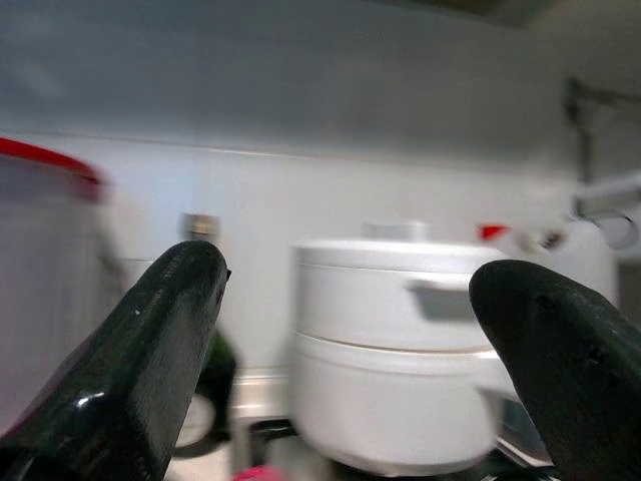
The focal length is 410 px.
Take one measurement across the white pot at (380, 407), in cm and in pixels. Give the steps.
Real size ~ 17.1 cm
Edge pixels: (290, 399), (500, 418)
Size in pixels = sqrt((500 - 290)**2 + (418 - 399)**2) = 211 px
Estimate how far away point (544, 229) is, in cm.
61.1
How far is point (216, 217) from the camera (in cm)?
50.2
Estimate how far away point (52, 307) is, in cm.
30.1
